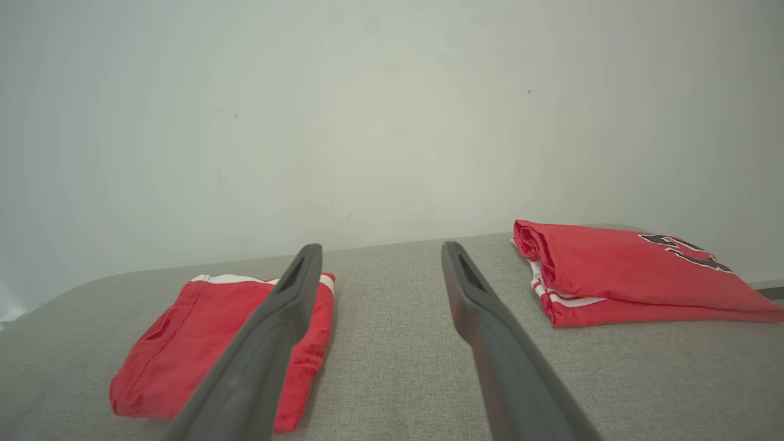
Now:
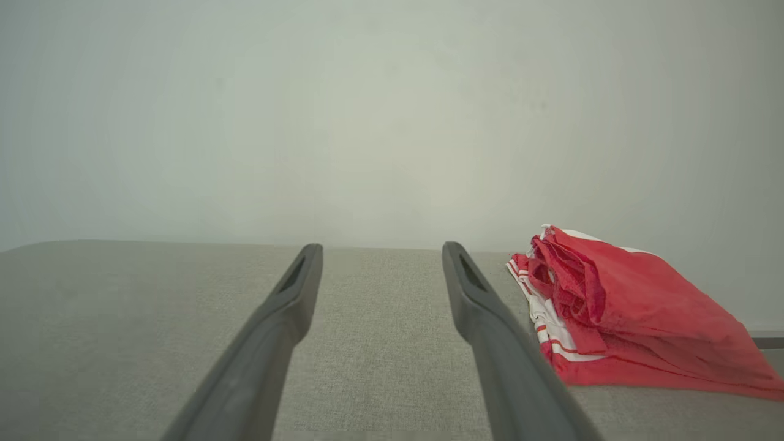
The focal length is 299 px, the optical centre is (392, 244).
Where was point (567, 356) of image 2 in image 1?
[565, 303]
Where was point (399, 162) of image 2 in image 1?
[402, 164]
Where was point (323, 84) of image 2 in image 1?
[325, 106]
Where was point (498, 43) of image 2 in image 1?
[476, 43]
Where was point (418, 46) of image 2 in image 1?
[404, 58]
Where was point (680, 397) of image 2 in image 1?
[673, 327]
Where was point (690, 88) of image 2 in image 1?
[666, 54]
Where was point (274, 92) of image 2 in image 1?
[283, 119]
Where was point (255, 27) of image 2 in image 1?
[260, 65]
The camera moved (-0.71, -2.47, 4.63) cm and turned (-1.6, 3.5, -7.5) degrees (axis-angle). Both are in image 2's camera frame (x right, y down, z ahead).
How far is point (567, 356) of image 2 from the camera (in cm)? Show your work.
Match in image 1: (565, 303)
Lens distortion: small
With the camera's turn undone = (565, 303) rotated by (1.6, -3.5, 7.5) degrees = (532, 313)
Parallax in y = 313 - 356 = -43 px
Pixels from centre = 313 - 244 = 69 px
Depth = (focal length * move down - pixels from centre * move ahead) / parallax = (299 * (-2.47) - 69 * 4.63) / (-43) = (-738.53 - 319.47) / (-43) = -1058 / (-43) = 24.6 cm
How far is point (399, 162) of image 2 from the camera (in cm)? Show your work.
Match in image 1: (402, 164)
Lens distortion: small
With the camera's turn undone = (402, 164) rotated by (1.6, -3.5, 7.5) degrees = (395, 156)
Parallax in y = 156 - 162 = -6 px, too small to triangulate
Depth ≈ 56.5 cm
